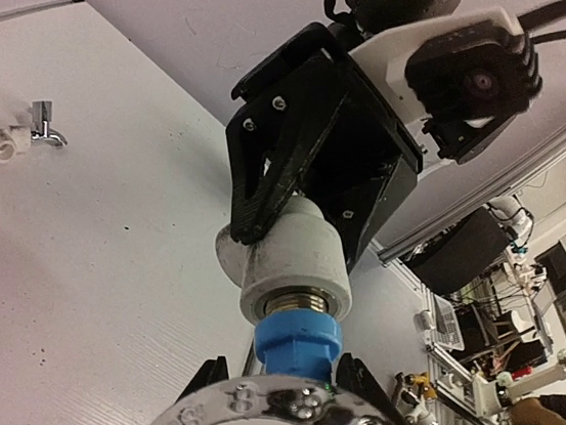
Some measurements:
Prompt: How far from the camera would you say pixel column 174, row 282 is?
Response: 46.4 centimeters.

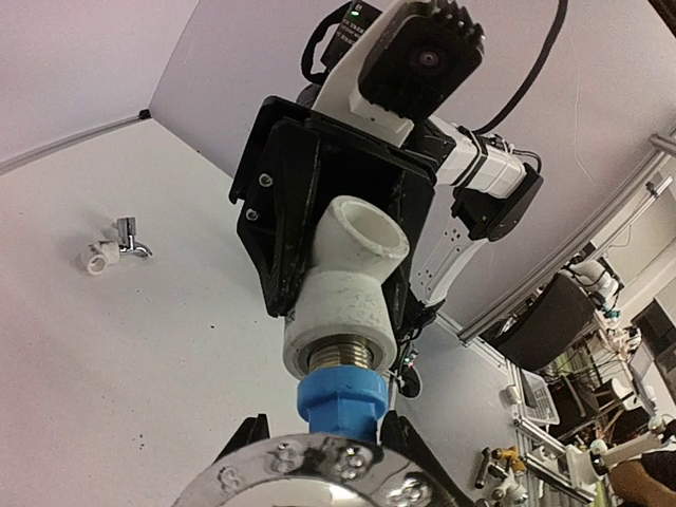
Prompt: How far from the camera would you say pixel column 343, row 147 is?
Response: 16.3 centimeters.

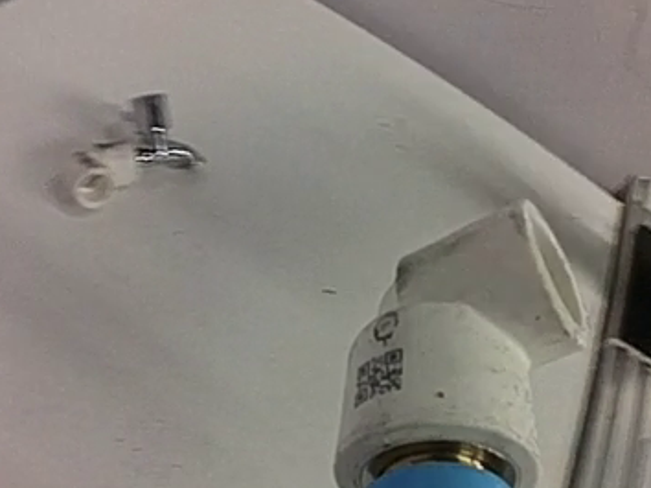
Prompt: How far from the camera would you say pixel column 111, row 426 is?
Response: 37.2 centimeters.

